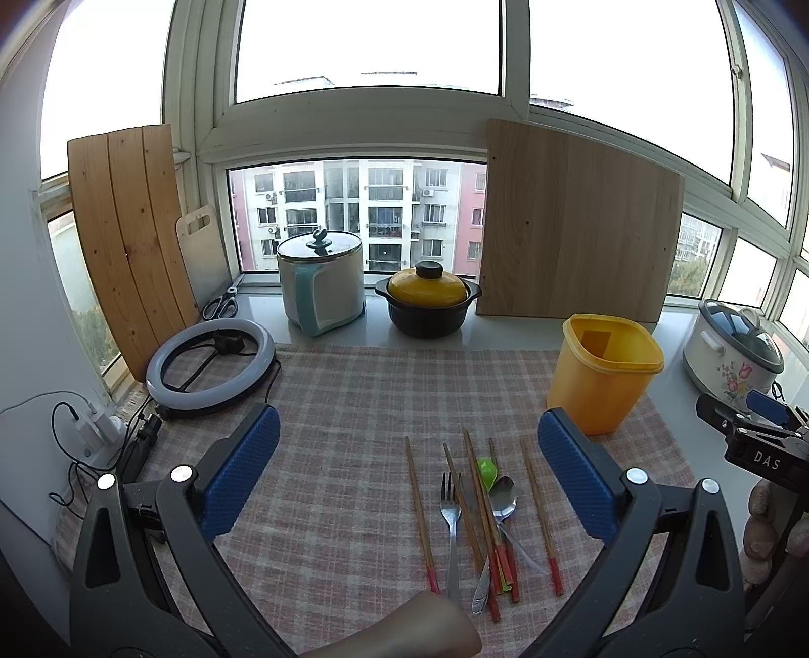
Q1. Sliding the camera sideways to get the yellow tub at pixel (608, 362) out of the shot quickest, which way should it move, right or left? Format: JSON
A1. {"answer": "left"}

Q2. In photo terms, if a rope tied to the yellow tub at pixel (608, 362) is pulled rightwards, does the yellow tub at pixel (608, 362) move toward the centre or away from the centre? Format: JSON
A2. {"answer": "away from the centre"}

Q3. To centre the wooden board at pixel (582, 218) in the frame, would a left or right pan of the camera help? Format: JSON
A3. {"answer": "right"}

